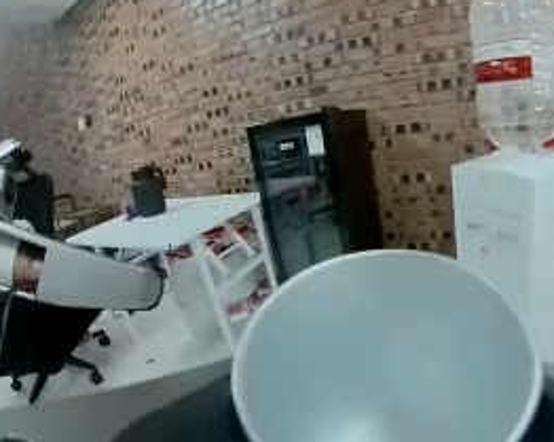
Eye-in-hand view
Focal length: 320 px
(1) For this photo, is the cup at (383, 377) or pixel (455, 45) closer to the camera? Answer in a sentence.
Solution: That's the cup at (383, 377).
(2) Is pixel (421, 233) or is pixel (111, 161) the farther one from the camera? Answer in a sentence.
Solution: Pixel (111, 161) sits farther back.
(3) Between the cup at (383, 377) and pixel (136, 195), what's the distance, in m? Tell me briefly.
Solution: Looks like 1.49 metres.
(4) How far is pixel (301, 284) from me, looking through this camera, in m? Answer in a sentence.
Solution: I'd say 0.10 metres.
